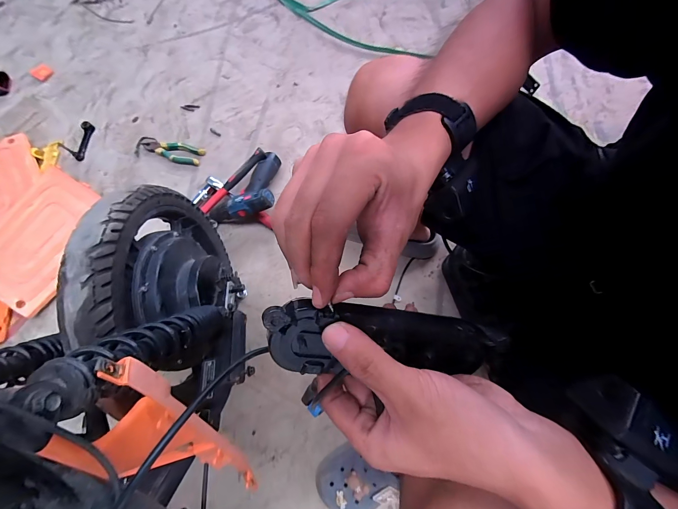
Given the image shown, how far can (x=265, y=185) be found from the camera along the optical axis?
2.448 feet

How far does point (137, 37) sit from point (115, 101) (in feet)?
0.919

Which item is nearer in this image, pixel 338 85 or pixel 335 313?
pixel 335 313

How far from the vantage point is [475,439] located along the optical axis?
0.147 m

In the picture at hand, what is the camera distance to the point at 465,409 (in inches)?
5.87

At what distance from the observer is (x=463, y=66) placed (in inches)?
9.35

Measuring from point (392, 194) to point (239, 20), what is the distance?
1209 mm

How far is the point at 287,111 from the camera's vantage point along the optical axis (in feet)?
2.857

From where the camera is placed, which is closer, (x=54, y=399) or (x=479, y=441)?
(x=479, y=441)

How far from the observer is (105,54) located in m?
1.006

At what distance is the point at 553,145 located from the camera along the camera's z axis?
0.316 m

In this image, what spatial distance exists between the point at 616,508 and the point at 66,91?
1.453 metres

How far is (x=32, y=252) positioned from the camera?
725 millimetres

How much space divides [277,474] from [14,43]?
1.618 metres

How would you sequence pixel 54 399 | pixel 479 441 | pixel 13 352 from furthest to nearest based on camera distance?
1. pixel 13 352
2. pixel 54 399
3. pixel 479 441

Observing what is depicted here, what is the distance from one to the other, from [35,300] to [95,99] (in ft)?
2.123

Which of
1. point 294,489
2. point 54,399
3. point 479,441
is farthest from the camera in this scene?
point 294,489

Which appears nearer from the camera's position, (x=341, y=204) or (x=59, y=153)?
(x=341, y=204)

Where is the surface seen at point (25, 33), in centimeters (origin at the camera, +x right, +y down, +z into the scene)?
(-111.5, -78.4, 104.4)

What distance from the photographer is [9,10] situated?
3.547ft

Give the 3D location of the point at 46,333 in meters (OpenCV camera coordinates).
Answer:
(-0.721, 0.196, 0.723)

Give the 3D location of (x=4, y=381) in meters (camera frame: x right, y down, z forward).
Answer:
(-0.370, 0.140, 0.325)

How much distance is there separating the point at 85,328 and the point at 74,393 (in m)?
0.158
